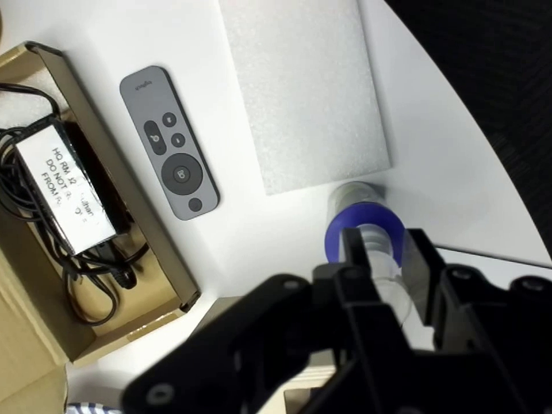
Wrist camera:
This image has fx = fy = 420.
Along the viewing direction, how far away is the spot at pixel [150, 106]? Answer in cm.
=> Close to 38.9 centimetres.
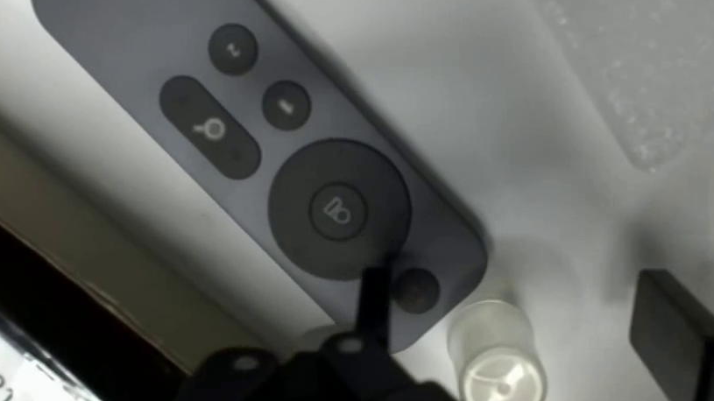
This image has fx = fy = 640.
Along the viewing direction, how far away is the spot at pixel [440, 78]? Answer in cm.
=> Close to 17.1 centimetres.
